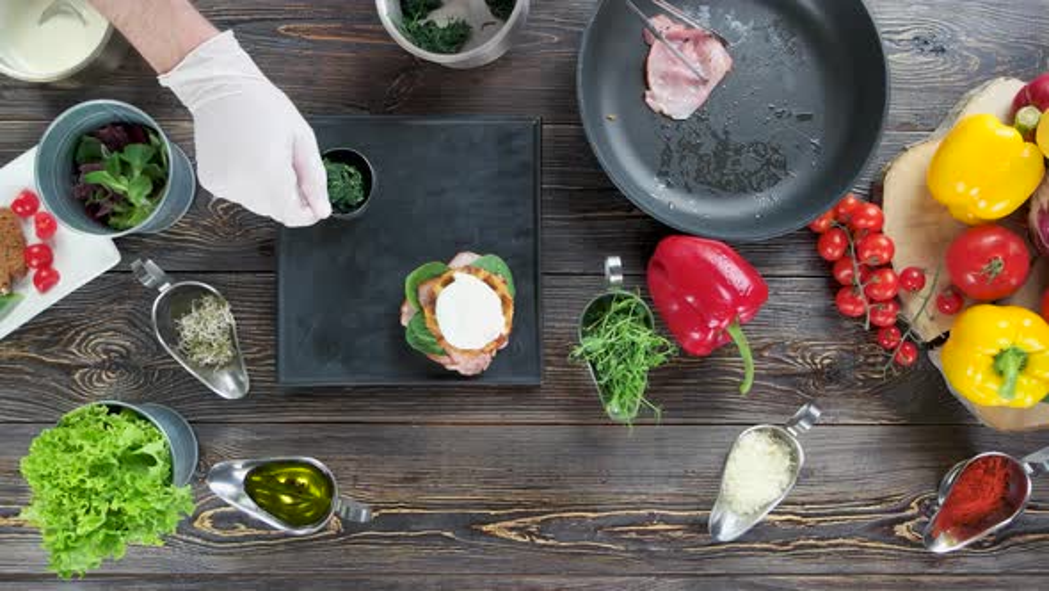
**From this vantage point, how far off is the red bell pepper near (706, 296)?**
The photo places the red bell pepper near (706, 296) at a depth of 0.947 metres.

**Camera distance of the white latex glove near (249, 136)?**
The camera sees the white latex glove near (249, 136) at a depth of 0.899 metres.

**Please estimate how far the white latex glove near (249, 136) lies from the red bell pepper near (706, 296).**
Straight-line distance, the white latex glove near (249, 136) to the red bell pepper near (706, 296): 0.385 metres.

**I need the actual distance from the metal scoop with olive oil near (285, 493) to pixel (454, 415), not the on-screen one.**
The direct distance between the metal scoop with olive oil near (285, 493) and pixel (454, 415) works out to 0.158 metres.

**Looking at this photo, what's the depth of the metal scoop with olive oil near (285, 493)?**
In this image, the depth of the metal scoop with olive oil near (285, 493) is roughly 0.966 metres.

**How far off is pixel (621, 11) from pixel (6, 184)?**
Pixel (6, 184) and pixel (621, 11) sit about 0.544 metres from each other.

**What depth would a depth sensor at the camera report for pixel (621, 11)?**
The photo places pixel (621, 11) at a depth of 0.997 metres.

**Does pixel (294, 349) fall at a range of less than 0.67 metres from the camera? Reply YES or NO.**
NO.

